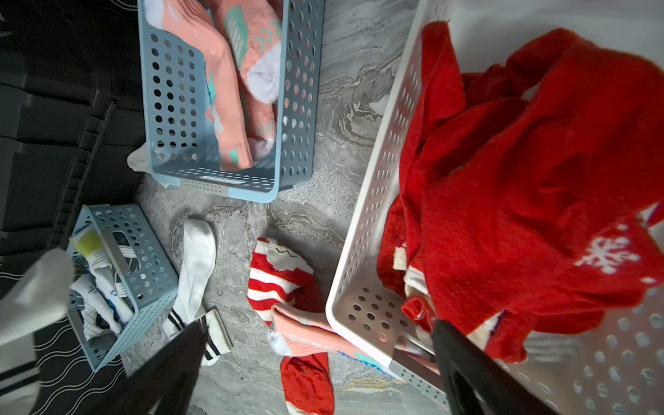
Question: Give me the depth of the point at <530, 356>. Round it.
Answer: 22cm.

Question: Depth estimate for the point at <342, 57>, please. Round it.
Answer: 26cm.

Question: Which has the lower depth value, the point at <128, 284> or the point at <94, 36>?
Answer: The point at <94, 36>.

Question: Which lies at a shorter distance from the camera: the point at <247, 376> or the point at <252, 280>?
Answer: The point at <252, 280>.

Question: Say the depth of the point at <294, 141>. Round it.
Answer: 24cm.

